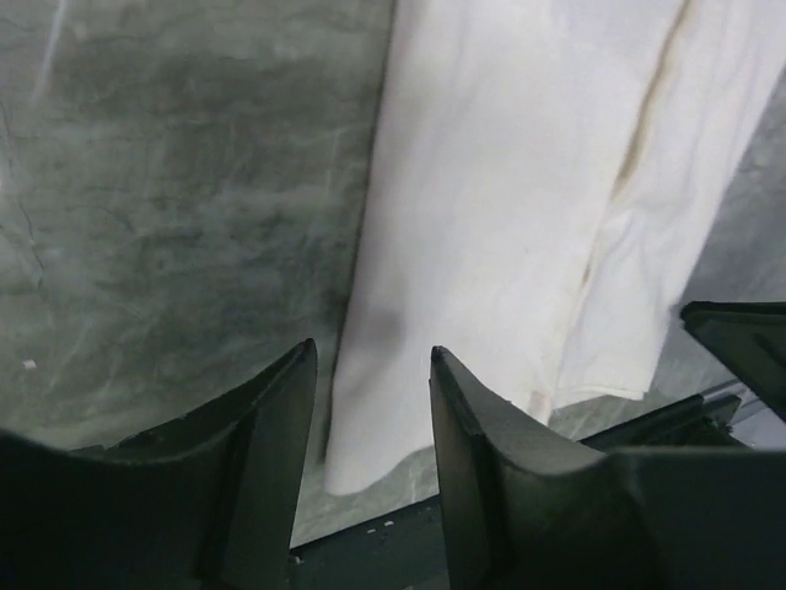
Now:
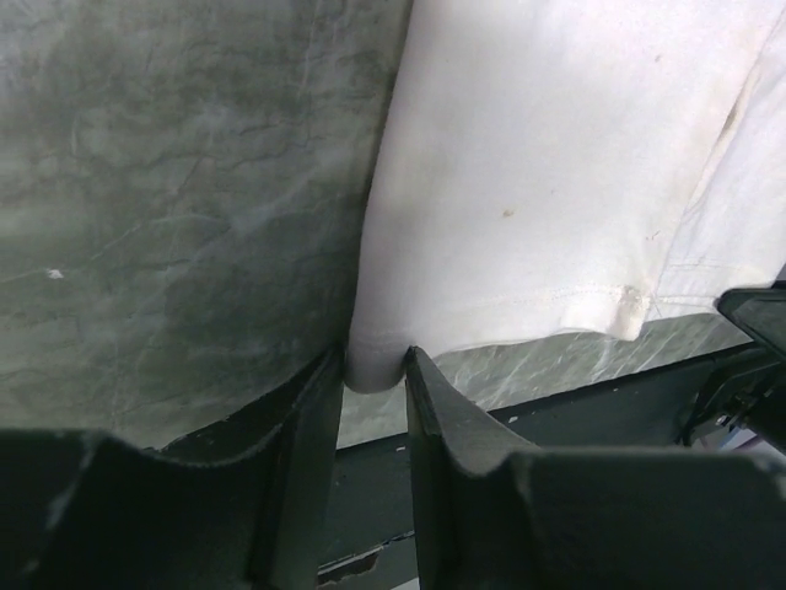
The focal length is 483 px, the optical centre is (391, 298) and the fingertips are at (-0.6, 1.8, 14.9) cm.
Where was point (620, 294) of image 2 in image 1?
[529, 397]
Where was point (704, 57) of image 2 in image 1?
[558, 244]
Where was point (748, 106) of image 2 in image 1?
[601, 261]
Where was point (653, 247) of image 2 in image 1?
[548, 364]
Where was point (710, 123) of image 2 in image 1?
[572, 280]
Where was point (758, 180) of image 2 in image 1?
[624, 302]
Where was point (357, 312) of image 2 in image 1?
[334, 429]
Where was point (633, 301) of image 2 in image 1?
[538, 403]
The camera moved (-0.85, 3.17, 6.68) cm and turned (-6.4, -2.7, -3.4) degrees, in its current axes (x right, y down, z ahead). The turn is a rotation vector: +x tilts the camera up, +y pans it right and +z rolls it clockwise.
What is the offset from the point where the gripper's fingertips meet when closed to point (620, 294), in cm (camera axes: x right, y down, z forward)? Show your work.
In image 1: (529, 397)
Lens distortion: small
Without the rotation = (529, 397) rotated by (6.4, 2.7, 3.4) degrees = (547, 351)
Parallax in x = 547 - 620 = -73 px
Pixels from centre = 547 - 391 = 156 px
Depth = (focal length * move right - pixels from centre * move ahead) / parallax = (483 * (-0.85) - 156 * 6.68) / (-73) = (-410.55 - 1042.08) / (-73) = -1452.63 / (-73) = 19.9 cm
Right of the camera ~ 9.6 cm
Down from the camera ~ -0.2 cm
Offset = (right, down, depth) - fingertips = (9.6, -0.2, 19.9) - (-0.6, 1.8, 14.9) = (10.2, -2.0, 5.0) cm
Between the fingers? no
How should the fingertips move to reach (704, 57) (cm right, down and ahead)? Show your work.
In image 1: (558, 244)
Lens distortion: small
Without the rotation = (558, 244) rotated by (6.4, 2.7, 3.4) degrees = (592, 198)
Parallax in y = 198 - 57 = 141 px
Pixels from centre = 198 - 298 = -100 px
Depth = (focal length * move down - pixels from centre * move ahead) / parallax = (483 * 3.17 - (-100) * 6.68) / 141 = (1531.11 - (-668)) / 141 = 2199.11 / 141 = 15.6 cm
Right of the camera ~ 10.3 cm
Down from the camera ~ -7.9 cm
Offset = (right, down, depth) - fingertips = (10.3, -7.9, 15.6) - (-0.6, 1.8, 14.9) = (10.9, -9.7, 0.7) cm
Between the fingers? no
